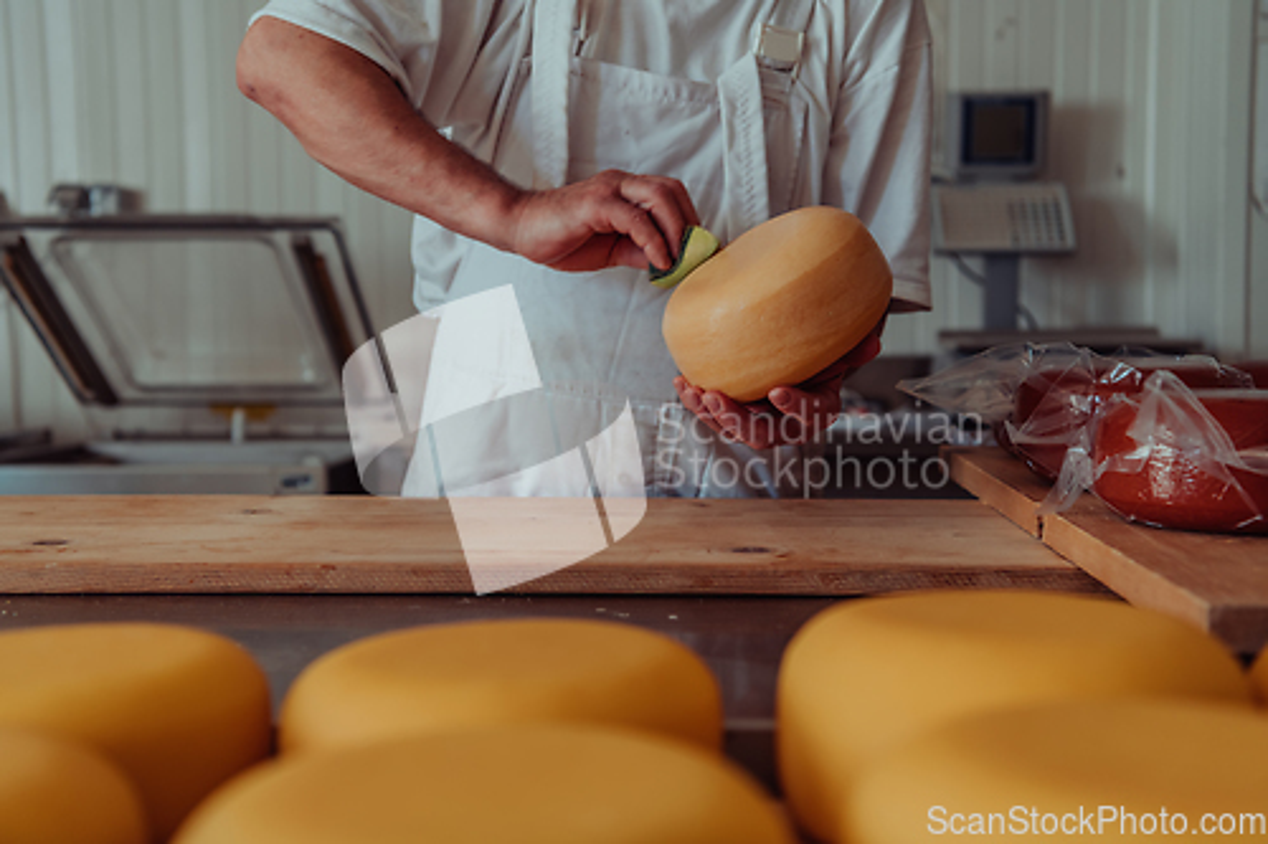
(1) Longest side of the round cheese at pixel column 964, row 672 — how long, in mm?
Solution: That's around 225 mm.
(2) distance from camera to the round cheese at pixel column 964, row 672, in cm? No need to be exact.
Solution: About 72 cm from the camera.
